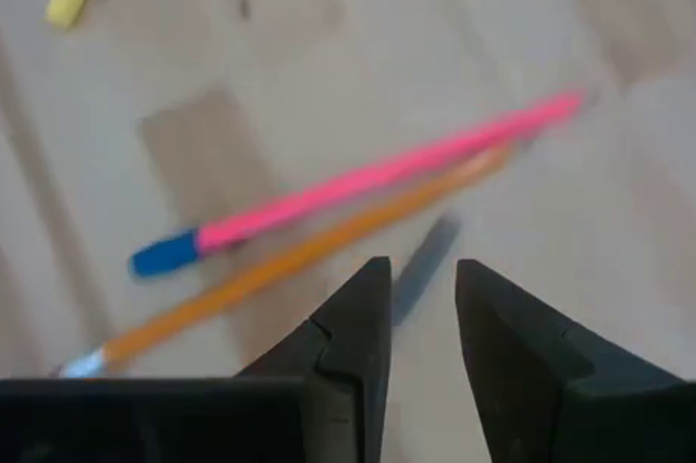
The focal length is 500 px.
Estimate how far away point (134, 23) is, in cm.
19.1
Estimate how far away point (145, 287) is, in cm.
17.5
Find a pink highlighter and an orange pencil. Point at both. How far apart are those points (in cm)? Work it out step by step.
Pink highlighter: at (174, 252), depth ≈ 17.2 cm
Orange pencil: at (130, 343), depth ≈ 17.1 cm
Offset across the image ≈ 3.5 cm
Depth offset = 17.2 - 17.1 = 0.1 cm
Straight-line distance = √(offset across the image² + depth offset²) = √(3.5² + 0.1²) = 3.5 cm
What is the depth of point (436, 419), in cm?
17.2
